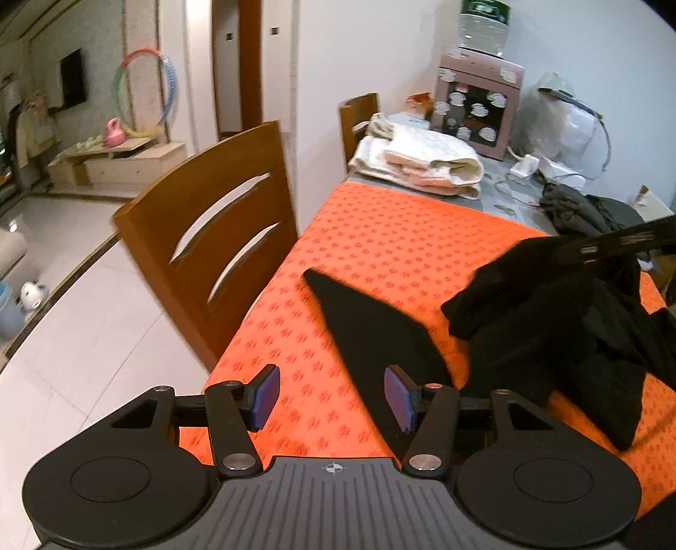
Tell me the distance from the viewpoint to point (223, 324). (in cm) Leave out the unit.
52.4
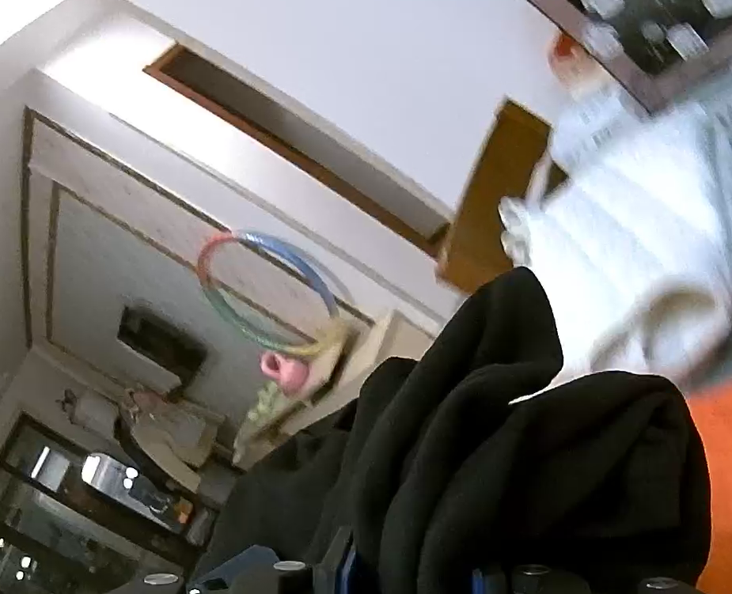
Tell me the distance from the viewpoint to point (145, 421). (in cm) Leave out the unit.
447.1
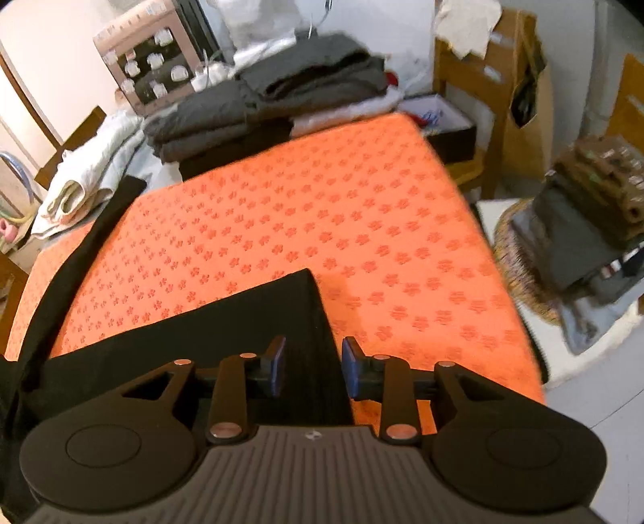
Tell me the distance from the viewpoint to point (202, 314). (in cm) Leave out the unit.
24.9
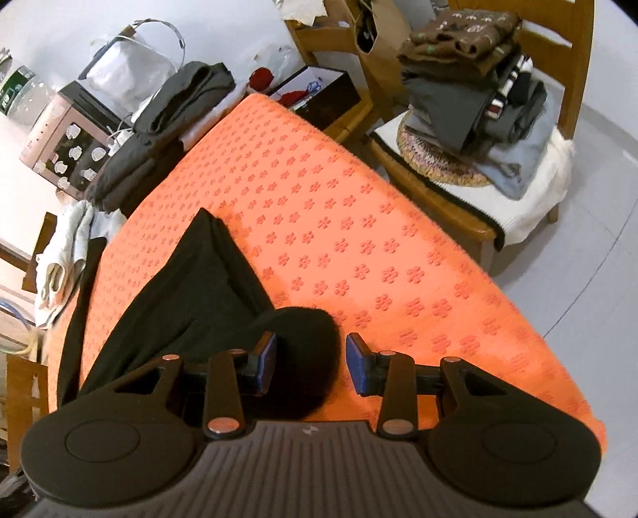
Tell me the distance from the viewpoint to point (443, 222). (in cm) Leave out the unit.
62.7
